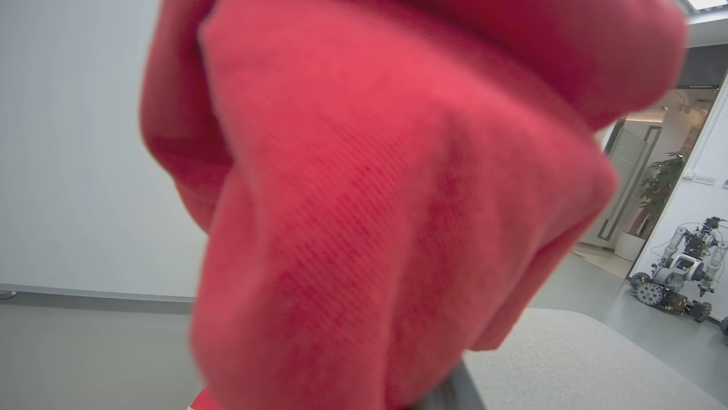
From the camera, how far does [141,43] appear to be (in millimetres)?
618

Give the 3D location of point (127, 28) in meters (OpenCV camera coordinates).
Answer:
(-0.535, -0.398, 0.603)

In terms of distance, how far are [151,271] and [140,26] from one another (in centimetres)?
64.0

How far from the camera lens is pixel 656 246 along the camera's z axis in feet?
8.891

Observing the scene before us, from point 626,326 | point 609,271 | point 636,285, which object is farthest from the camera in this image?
point 609,271

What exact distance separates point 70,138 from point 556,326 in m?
1.286

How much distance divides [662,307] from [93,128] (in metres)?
3.911

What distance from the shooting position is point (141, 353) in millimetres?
679

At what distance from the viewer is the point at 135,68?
63.3 cm

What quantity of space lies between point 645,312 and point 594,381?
271.8cm

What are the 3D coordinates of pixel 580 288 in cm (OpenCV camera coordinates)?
(194.5, 76.5, 241.6)

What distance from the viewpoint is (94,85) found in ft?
2.024

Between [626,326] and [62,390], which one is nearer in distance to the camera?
[62,390]

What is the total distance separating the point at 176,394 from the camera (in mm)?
615

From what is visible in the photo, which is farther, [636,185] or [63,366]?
[636,185]

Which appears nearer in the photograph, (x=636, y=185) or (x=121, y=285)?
(x=121, y=285)

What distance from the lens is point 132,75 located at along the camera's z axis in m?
0.636

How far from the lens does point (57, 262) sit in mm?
703

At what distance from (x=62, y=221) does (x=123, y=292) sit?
0.838ft

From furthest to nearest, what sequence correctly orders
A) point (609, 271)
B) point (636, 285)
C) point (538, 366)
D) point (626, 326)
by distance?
point (609, 271), point (636, 285), point (626, 326), point (538, 366)

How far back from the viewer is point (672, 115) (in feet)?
10.659

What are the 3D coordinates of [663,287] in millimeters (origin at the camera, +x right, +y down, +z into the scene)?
(2681, 750, 2336)

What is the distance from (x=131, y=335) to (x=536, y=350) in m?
0.988
